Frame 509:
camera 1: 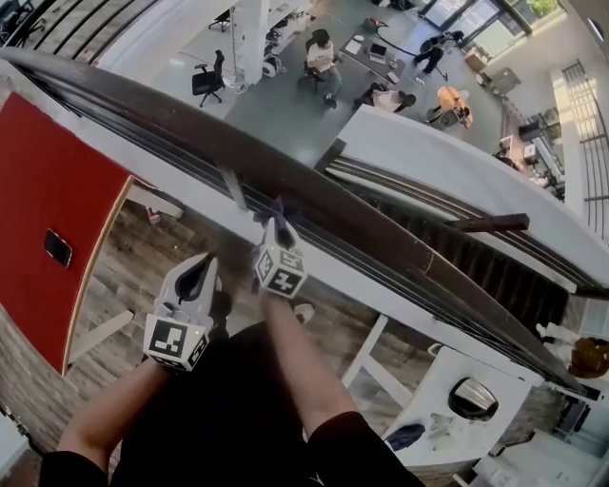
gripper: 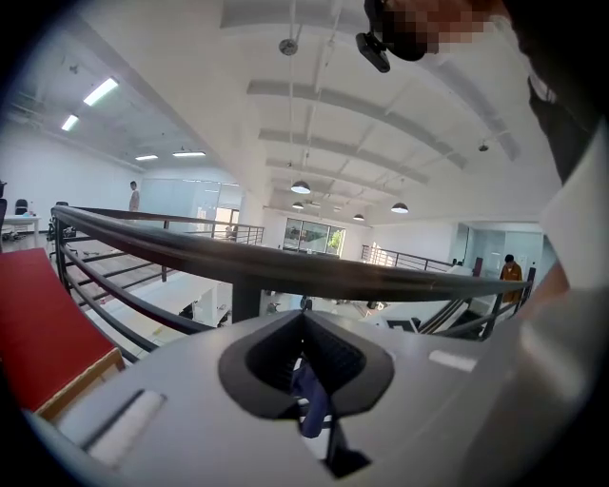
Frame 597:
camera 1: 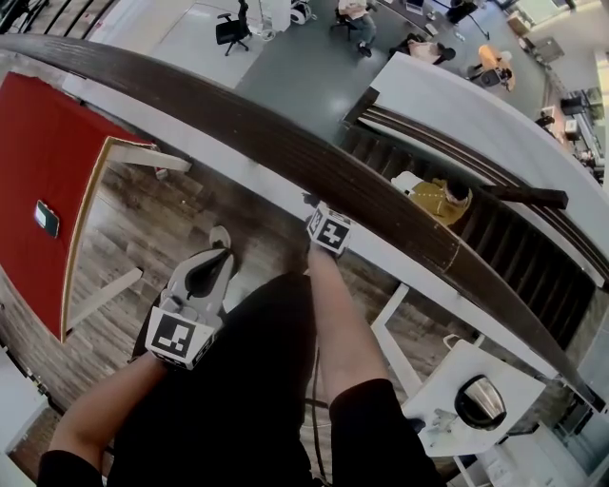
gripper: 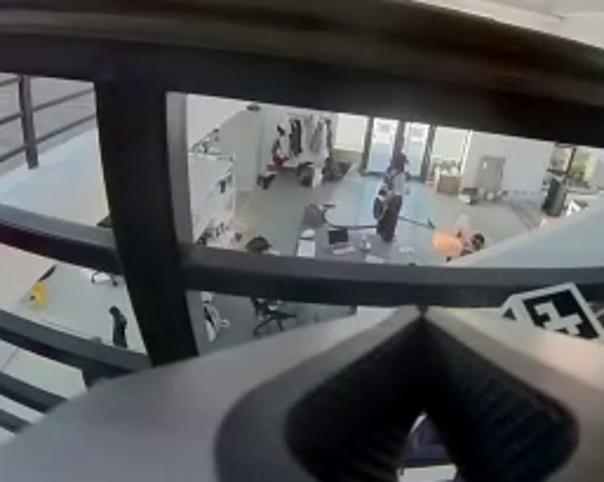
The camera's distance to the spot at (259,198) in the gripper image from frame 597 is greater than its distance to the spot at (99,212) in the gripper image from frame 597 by 525 centimeters.
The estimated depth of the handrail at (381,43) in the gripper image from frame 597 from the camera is 18 centimeters.
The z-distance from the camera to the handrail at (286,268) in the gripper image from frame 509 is 25 centimeters.
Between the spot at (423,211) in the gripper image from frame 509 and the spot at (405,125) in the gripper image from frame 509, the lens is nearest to the spot at (405,125) in the gripper image from frame 509.
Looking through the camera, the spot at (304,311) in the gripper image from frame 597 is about 444 centimeters away.
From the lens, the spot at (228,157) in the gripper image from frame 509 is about 241 centimeters away.
